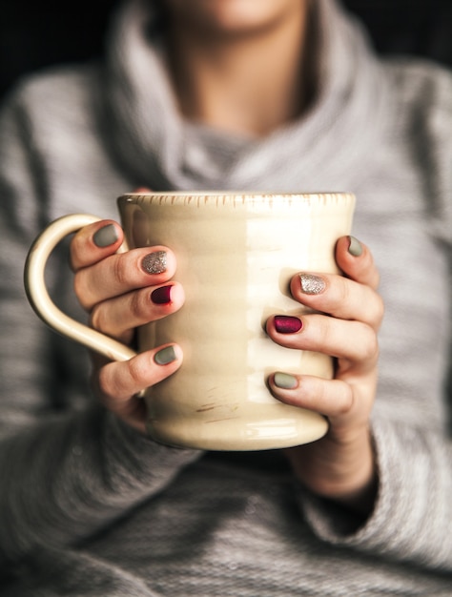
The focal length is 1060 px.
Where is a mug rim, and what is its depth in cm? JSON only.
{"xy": [237, 196], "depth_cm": 44.2}
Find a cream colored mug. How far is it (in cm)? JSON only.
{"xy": [219, 309], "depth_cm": 45.7}
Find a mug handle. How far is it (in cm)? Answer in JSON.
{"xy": [45, 299], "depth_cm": 47.2}
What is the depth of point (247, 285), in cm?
45.3
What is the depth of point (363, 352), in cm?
49.0
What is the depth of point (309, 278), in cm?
45.5
